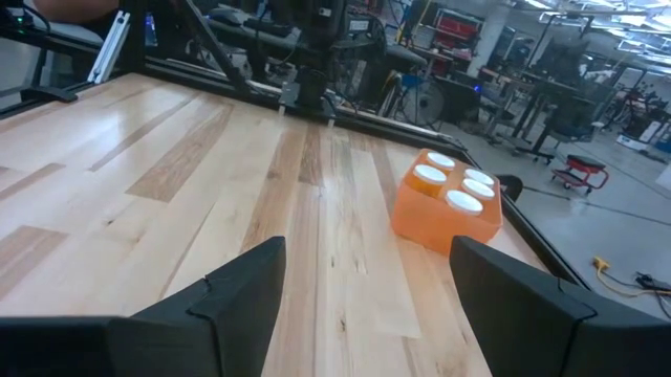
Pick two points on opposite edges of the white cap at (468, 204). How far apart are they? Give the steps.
Physical span ~ 4.6 cm
Opposite edges: (446, 193), (481, 211)
Span in pixels = sqrt((481 - 446)**2 + (211 - 193)**2) = 39 px
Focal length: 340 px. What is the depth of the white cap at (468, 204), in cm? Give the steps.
Depth = focal length * physical span / span in pixels = 340 * 4.6 / 39 = 40.1 cm
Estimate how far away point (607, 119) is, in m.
4.420
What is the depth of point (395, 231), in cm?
44.1
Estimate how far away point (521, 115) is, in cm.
439.9
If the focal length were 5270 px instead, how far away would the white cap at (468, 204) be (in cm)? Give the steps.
Depth = focal length * physical span / span in pixels = 5270 * 4.6 / 39 = 621.6 cm
